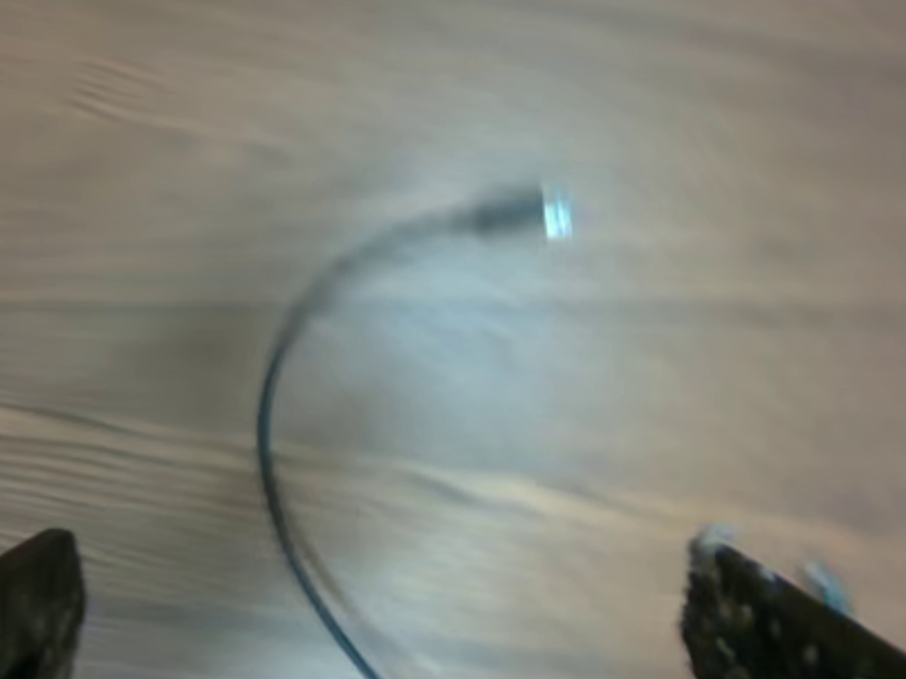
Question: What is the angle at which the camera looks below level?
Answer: 80°

